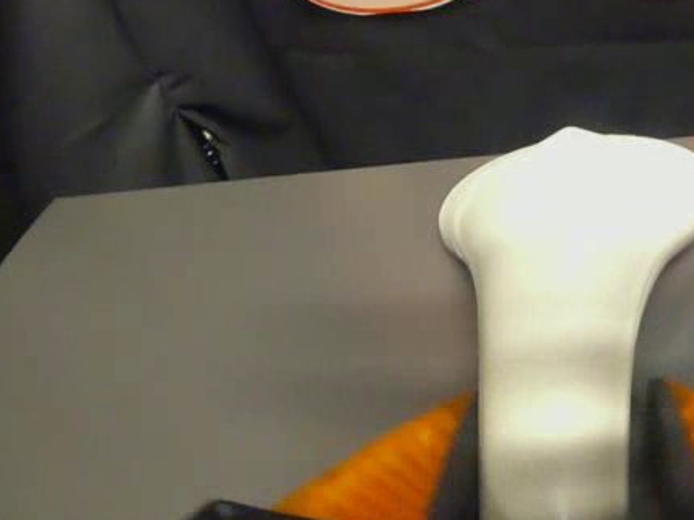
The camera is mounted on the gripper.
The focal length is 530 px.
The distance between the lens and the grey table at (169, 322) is 25.0 cm.
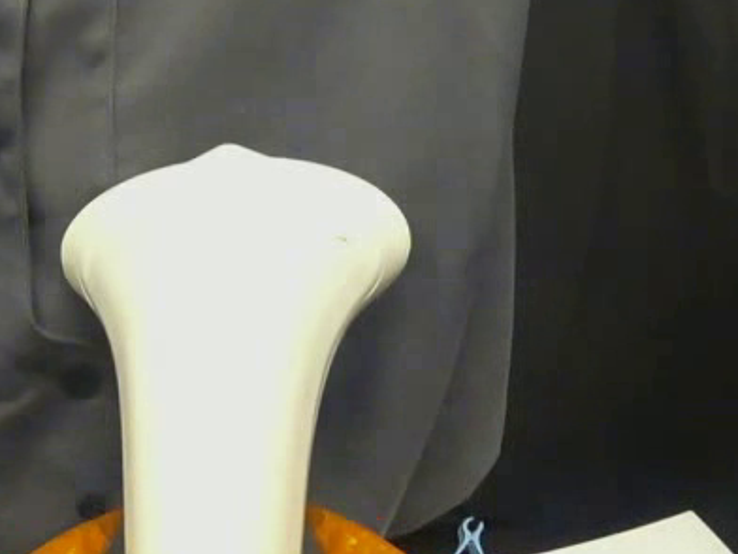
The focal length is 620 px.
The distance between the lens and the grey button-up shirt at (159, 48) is 21.0 cm.
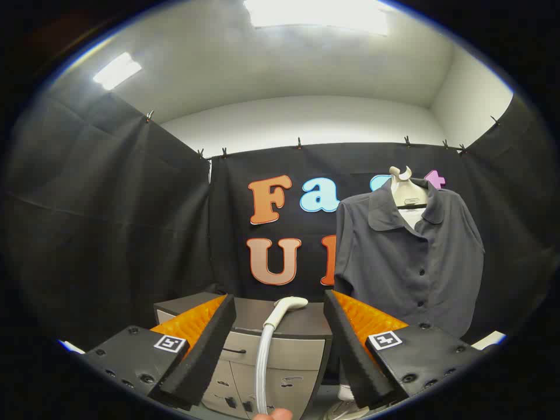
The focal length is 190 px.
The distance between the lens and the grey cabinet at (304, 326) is 41.0 cm.
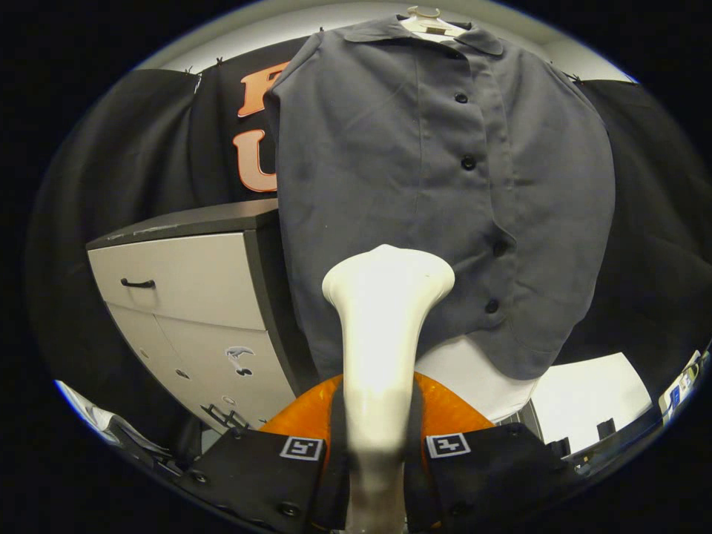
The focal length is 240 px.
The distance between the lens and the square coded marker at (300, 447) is 5.9 cm.
